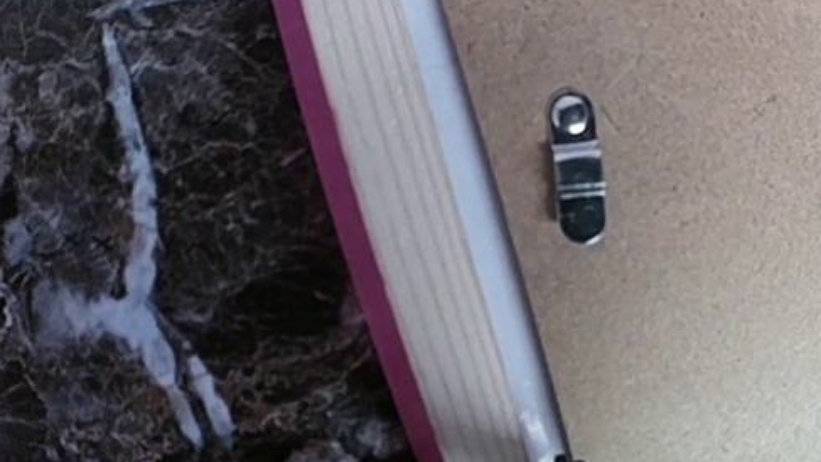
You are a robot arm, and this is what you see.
depth from camera for the small metal clip at pixel (570,115)
Answer: 4.2 inches
How long is it, the small metal clip at pixel (570,115)?
Answer: 1.2 inches
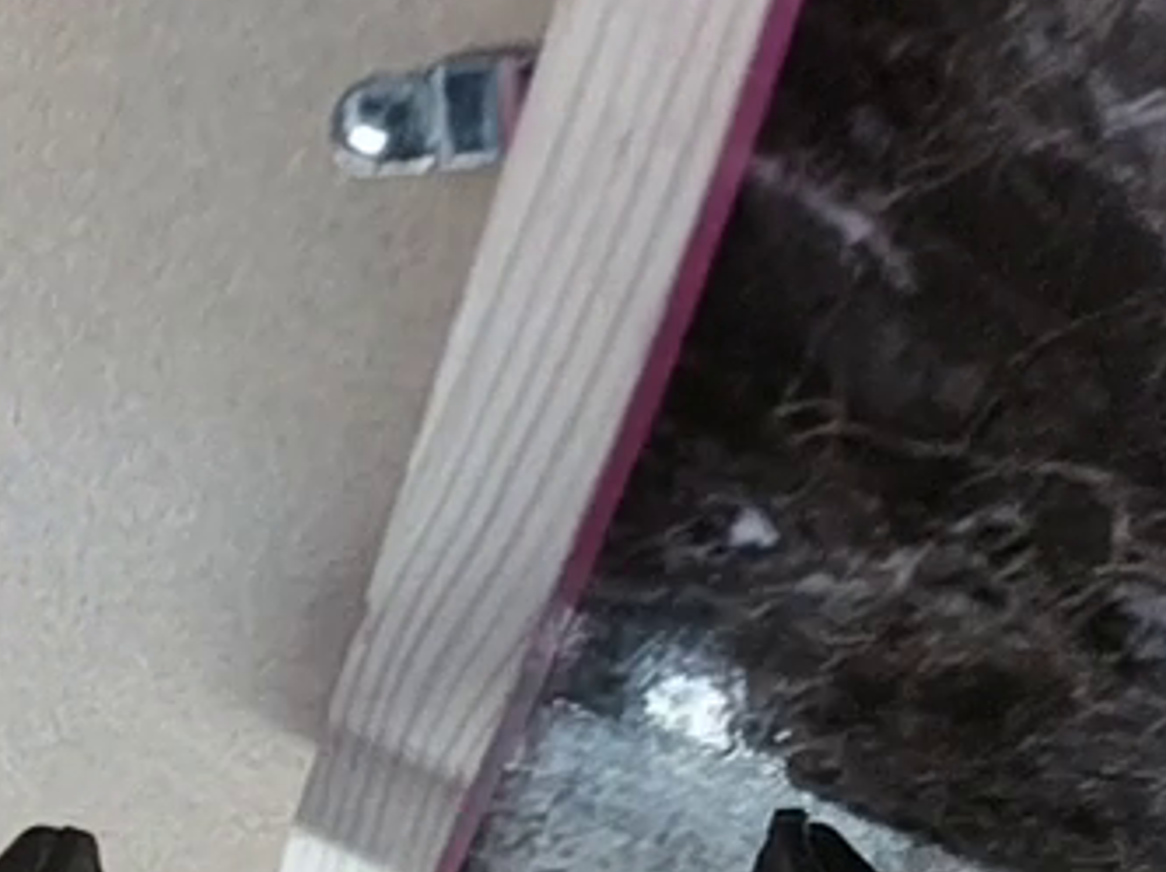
depth from camera for the metal clip at pixel (435,120)
Answer: 3.9 inches
How long is it, the metal clip at pixel (435,120)?
Answer: 0.6 inches
